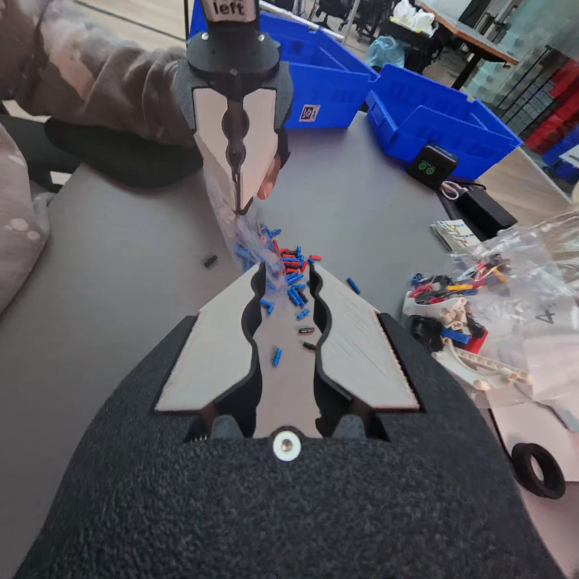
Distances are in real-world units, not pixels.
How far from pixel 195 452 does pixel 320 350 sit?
1.74 inches

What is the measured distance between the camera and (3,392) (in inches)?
6.44

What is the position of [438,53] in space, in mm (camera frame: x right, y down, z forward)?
(1852, -2940, 3023)

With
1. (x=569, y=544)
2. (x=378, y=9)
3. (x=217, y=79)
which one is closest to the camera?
(x=217, y=79)

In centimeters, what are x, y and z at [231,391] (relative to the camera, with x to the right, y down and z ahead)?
(-1.6, 2.8, 6.7)

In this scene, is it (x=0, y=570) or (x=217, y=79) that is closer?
(x=0, y=570)

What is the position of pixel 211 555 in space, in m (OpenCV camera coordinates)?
(-0.012, 0.042, 0.038)

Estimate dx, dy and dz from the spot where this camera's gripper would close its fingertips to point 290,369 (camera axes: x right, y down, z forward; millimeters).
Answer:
(1, 89, 75)

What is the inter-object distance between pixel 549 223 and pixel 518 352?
12.0 centimetres

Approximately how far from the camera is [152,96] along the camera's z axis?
0.864 ft

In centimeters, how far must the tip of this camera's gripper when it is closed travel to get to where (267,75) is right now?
15.8

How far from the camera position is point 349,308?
0.098m

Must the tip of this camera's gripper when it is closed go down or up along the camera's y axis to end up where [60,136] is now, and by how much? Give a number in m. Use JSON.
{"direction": "up", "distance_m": 0.162}

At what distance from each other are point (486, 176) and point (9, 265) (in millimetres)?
3665

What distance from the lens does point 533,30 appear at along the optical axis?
372.4 centimetres

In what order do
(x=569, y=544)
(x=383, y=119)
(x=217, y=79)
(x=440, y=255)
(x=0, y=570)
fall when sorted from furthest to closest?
1. (x=383, y=119)
2. (x=440, y=255)
3. (x=569, y=544)
4. (x=217, y=79)
5. (x=0, y=570)

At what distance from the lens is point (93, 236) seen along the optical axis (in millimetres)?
240

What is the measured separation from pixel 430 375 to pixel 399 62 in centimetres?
272.3

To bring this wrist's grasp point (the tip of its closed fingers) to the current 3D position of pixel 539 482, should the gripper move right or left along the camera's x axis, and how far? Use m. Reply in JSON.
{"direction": "right", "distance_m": 0.229}

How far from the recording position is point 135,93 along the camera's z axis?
26.3 cm

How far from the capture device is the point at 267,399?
0.209 m

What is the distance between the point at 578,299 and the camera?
204 mm

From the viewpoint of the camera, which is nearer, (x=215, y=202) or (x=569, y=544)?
(x=215, y=202)

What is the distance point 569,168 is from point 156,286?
213.37 inches

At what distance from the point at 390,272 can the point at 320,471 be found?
0.326 meters

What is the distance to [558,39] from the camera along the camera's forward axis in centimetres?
342.6
